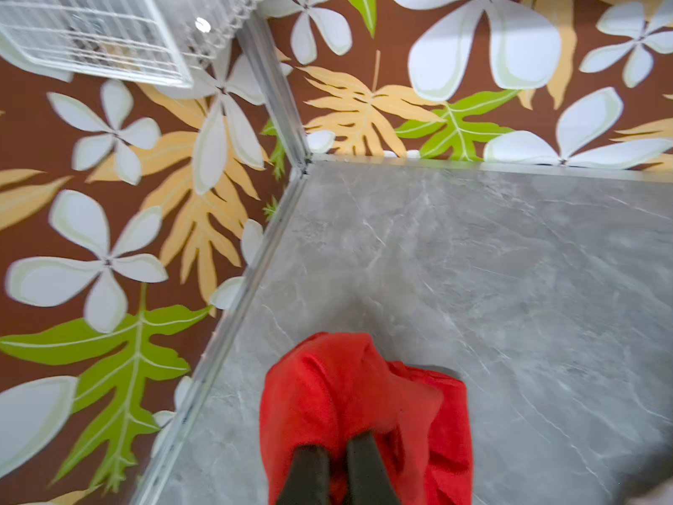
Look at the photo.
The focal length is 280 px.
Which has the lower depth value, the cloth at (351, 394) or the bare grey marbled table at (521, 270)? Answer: The cloth is closer to the camera.
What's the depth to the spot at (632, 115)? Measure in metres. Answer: The camera is 0.379 m from the spot at (632, 115).
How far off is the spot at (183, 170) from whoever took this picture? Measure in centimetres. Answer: I'd estimate 37.5 cm.
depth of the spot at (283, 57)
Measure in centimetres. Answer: 47.0 cm from the camera.
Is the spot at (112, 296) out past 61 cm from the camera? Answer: No
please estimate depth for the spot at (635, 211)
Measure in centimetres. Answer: Close to 38.2 cm.
